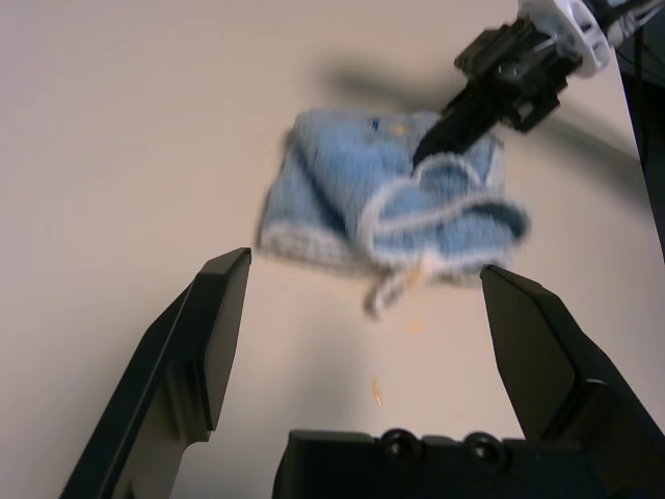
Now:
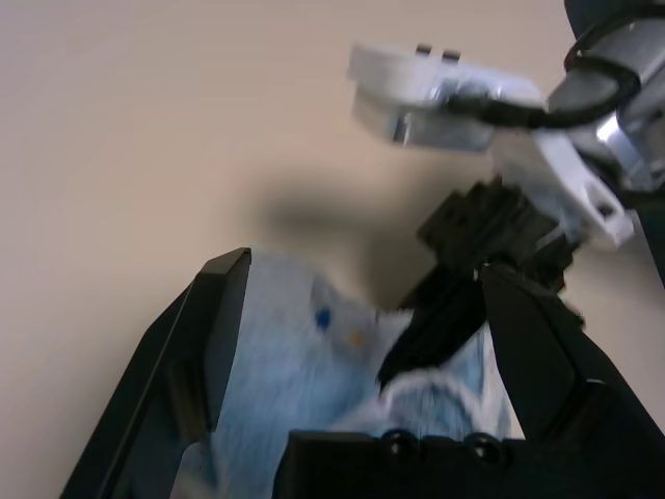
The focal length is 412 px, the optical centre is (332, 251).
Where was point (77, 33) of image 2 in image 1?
out of view
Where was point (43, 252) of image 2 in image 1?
[106, 147]
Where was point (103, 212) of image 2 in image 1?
[156, 123]
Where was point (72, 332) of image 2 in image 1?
[127, 208]
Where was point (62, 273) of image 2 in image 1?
[121, 165]
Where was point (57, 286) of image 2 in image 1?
[117, 174]
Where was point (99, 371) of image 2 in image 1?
[147, 239]
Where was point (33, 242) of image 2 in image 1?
[99, 140]
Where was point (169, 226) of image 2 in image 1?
[210, 138]
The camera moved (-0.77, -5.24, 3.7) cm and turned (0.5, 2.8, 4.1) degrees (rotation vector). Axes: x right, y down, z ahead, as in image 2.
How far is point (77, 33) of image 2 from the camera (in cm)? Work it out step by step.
In image 1: out of view, so can't triangulate
Depth by eye ~ 29.6 cm
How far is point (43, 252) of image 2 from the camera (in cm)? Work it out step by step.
In image 1: (106, 147)
Lens distortion: small
With the camera's turn undone = (106, 147) rotated by (-0.5, -2.8, -4.1) degrees = (73, 165)
Disparity in y = 165 - 252 = -87 px
Pixels from centre = 165 - 251 = -86 px
Depth = (focal length * move down - pixels from centre * move ahead) / disparity = (412 * (-5.24) - (-86) * 3.7) / (-87) = (-2158.88 - (-318.2)) / (-87) = -1840.68 / (-87) = 21.2 cm
